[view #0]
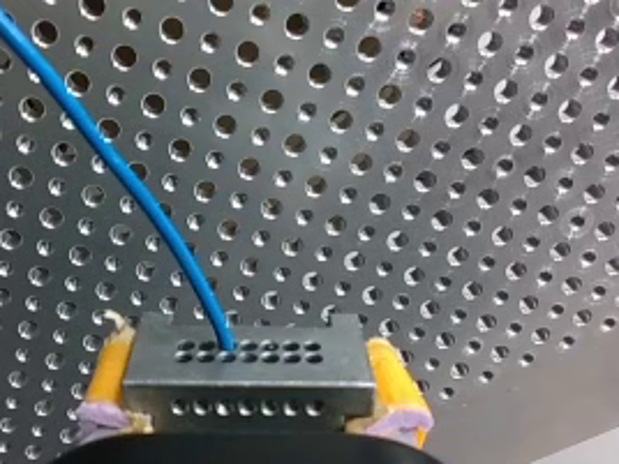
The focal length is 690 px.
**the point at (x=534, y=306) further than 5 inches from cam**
yes

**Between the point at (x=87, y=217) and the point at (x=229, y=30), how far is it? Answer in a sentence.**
In the real scene, the point at (x=229, y=30) and the point at (x=87, y=217) are separated by 3.7 inches, point to point.

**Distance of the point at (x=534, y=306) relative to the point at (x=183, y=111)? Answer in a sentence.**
The direct distance between the point at (x=183, y=111) and the point at (x=534, y=306) works out to 7.2 inches.

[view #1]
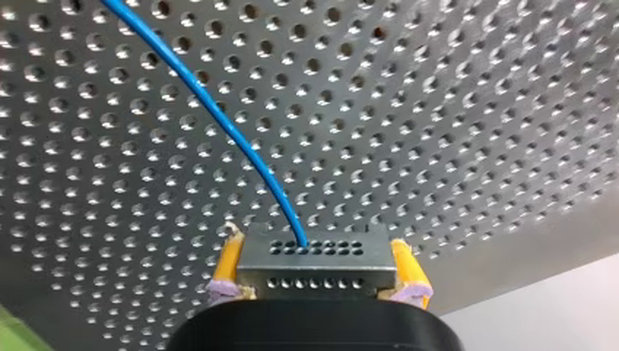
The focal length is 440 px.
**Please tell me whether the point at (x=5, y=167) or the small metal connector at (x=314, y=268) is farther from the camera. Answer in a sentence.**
Comparing the point at (x=5, y=167) with the small metal connector at (x=314, y=268), the object at greater depth is the point at (x=5, y=167).

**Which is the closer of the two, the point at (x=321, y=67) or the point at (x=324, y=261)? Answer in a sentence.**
Of the point at (x=321, y=67) and the point at (x=324, y=261), nearest the camera position is the point at (x=324, y=261).

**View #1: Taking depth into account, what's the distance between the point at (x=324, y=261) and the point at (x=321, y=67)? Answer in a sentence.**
The vector from the point at (x=324, y=261) to the point at (x=321, y=67) has a length of 6.5 inches.

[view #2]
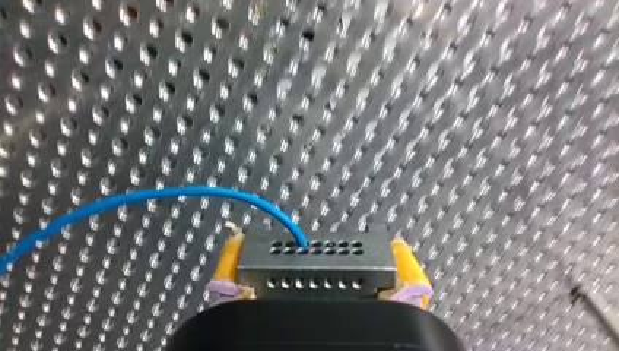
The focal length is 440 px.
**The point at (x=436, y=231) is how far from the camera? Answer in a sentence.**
The point at (x=436, y=231) appears at a camera distance of 11.7 inches.

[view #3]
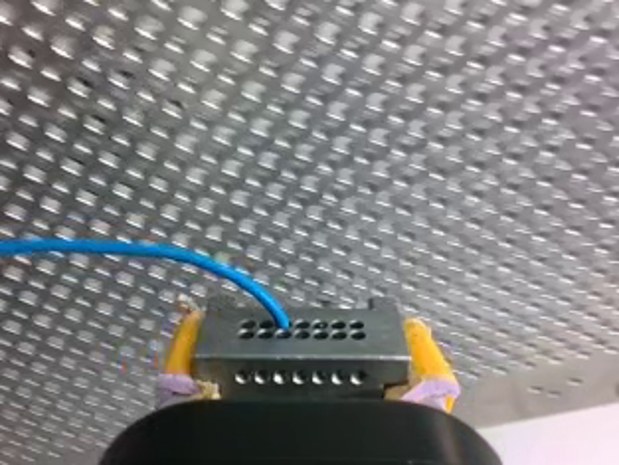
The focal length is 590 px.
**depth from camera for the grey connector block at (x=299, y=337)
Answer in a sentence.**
The grey connector block at (x=299, y=337) lies at roughly 4.7 inches from the camera.

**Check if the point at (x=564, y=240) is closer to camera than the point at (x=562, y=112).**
no

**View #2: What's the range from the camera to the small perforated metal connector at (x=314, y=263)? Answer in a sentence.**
Seen from the camera, the small perforated metal connector at (x=314, y=263) lies at a depth of 4.5 inches.

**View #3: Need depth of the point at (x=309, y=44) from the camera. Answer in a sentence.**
The distance from the camera to the point at (x=309, y=44) is 11.3 inches.

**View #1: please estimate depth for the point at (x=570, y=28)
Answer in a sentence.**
The distance between the lens and the point at (x=570, y=28) is 9.9 inches.

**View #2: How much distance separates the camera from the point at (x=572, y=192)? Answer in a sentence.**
The distance between the lens and the point at (x=572, y=192) is 11.4 inches.

